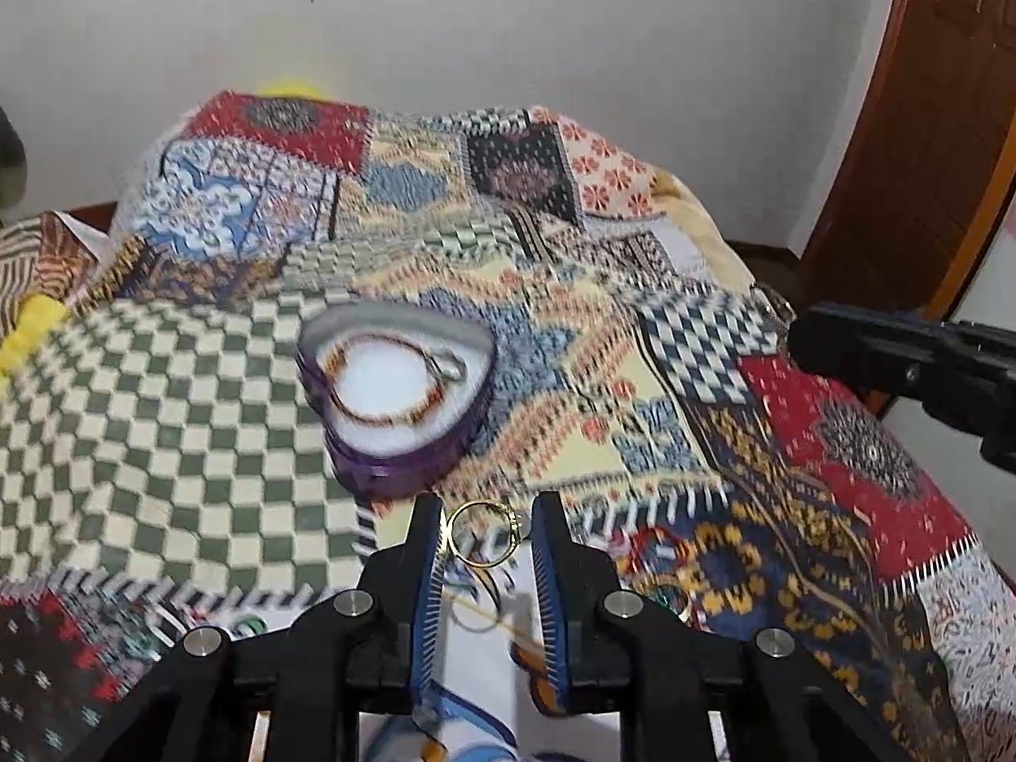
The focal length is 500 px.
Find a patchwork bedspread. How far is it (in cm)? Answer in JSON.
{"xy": [147, 488], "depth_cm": 18.7}
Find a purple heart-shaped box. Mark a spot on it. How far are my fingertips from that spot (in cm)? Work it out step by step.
Where the fingertips would meet: at (489, 513), depth ≈ 13.1 cm
Purple heart-shaped box: at (401, 473), depth ≈ 21.4 cm
Forward = object depth − fingertip depth = 21.4 − 13.1 = 8.3 cm
Right of the fingertips ≈ -3.9 cm
Down from the fingertips ≈ 0.5 cm
Total distance = √(forward² + right² + down²) = √(8.3² + (-3.9)² + 0.5²) = 9.2 cm
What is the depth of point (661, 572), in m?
0.18
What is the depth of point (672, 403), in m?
0.26
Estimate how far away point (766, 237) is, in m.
1.95
